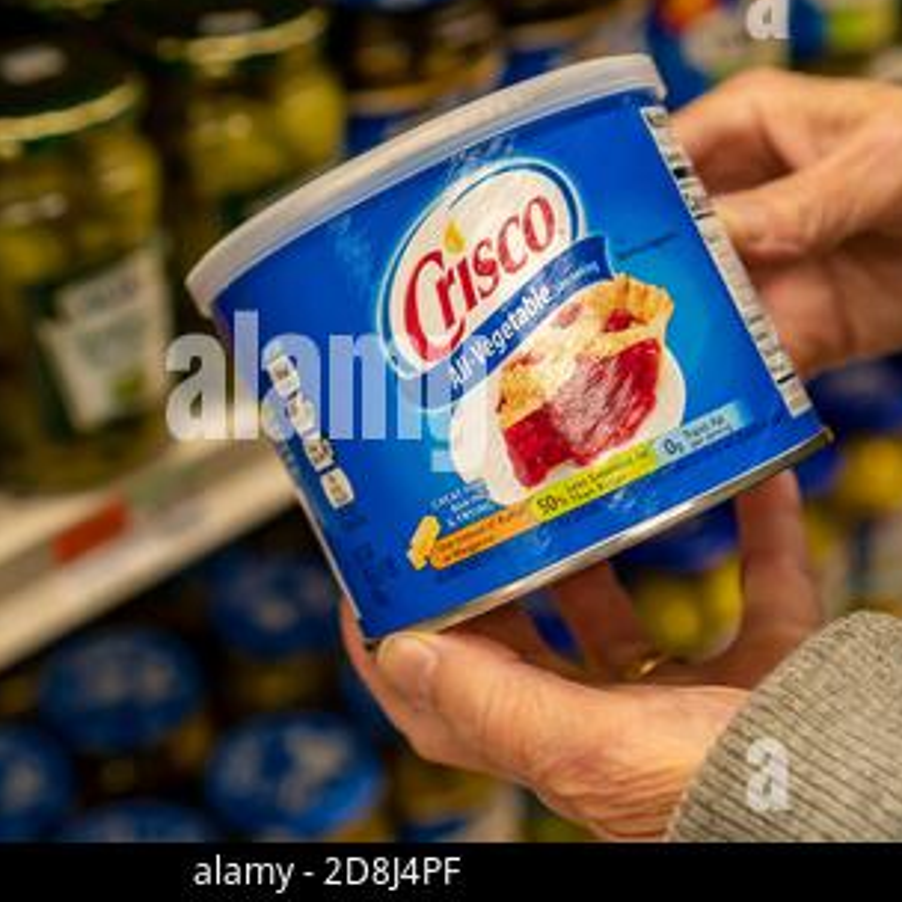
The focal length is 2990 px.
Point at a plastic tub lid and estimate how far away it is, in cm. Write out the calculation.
Location: (413, 161)
Endpoints: (188, 280), (639, 54)
Apparent size = √((639 − 188)² + (280 − 54)²) = 504 px
True size ≈ 11.1 cm
Depth = focal length × true size ÷ apparent size = 2990 × 11.1 ÷ 504 = 65.9 cm
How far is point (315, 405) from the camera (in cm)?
66.9
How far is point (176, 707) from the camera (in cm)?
100.1
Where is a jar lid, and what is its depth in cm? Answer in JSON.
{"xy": [28, 96], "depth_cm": 85.6}
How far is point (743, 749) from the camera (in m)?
0.642
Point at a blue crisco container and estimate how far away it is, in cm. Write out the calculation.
Location: (508, 348)
Endpoints: (271, 425), (740, 271)
Apparent size = √((740 − 271)² + (425 − 271)²) = 494 px
True size ≈ 10.9 cm
Depth = focal length × true size ÷ apparent size = 2990 × 10.9 ÷ 494 = 66.0 cm
